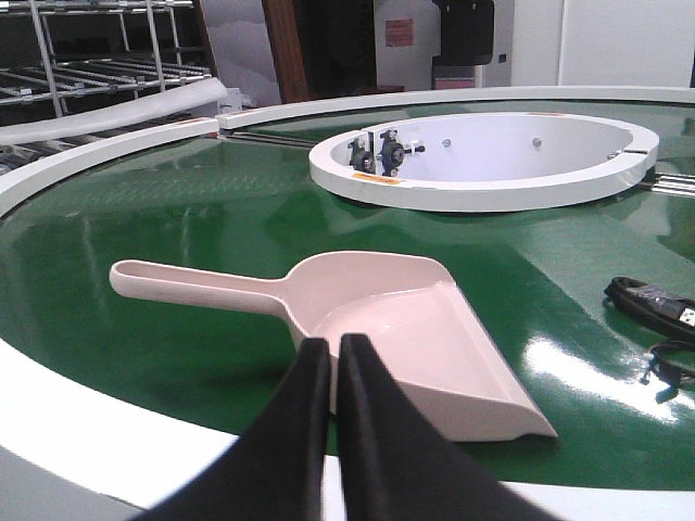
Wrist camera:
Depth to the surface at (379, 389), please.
Roughly 9.2 cm
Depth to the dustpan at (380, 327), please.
Roughly 45.3 cm
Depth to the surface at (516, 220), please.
Roughly 68.2 cm
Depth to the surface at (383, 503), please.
Roughly 6.1 cm
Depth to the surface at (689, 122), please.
Roughly 118.1 cm
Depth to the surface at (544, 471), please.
Roughly 30.6 cm
